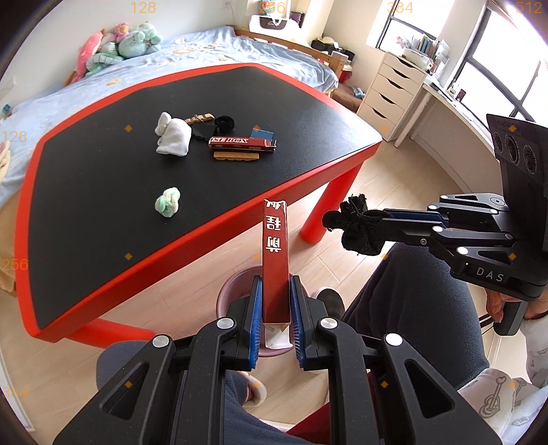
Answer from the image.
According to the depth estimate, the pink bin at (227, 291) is 0.452m from the camera.
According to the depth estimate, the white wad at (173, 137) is 0.231m from the camera.
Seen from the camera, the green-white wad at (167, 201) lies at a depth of 0.192m.
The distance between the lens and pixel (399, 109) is 1.155m.
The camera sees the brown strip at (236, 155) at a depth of 0.263m.
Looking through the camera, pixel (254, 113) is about 0.338m away.
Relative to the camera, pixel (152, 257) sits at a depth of 0.179m.
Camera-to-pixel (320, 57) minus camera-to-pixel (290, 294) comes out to 0.712m.
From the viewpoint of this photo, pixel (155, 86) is 0.362m away.
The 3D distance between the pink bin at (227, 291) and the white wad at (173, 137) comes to 0.339m.
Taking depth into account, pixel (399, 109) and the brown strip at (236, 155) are 1.524m apart.
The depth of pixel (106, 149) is 0.236m.
